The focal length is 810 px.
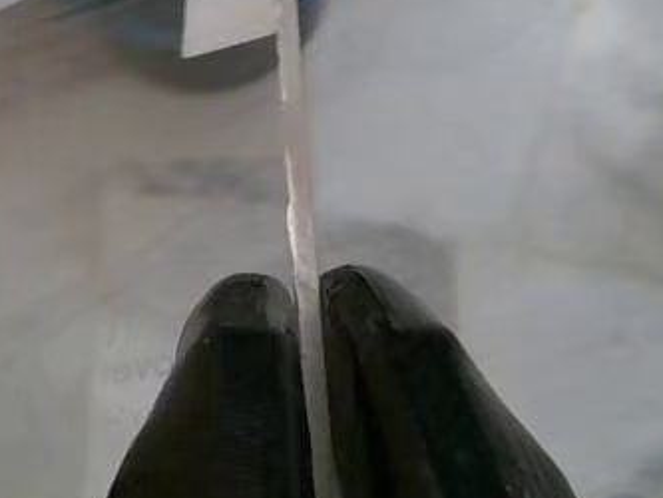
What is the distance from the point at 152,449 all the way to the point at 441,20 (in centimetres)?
75.3

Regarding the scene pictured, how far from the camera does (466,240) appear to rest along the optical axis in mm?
696

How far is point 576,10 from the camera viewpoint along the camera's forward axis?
2.563 ft

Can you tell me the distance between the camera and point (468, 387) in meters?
0.070

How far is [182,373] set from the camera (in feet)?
0.240

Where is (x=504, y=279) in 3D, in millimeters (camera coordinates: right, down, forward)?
(141, 25, 684)

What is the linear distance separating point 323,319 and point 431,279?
1.973ft

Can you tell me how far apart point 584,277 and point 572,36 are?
0.238m

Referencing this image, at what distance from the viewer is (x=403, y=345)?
0.074 m

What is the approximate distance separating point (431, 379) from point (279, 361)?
13mm

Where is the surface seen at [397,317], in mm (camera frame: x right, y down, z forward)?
(6, 7, 78)

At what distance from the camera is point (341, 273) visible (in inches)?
3.59

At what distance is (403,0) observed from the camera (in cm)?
77.8

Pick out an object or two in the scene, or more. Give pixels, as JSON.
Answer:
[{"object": "clear plastic box", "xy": [58, 160]}]

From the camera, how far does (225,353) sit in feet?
0.236
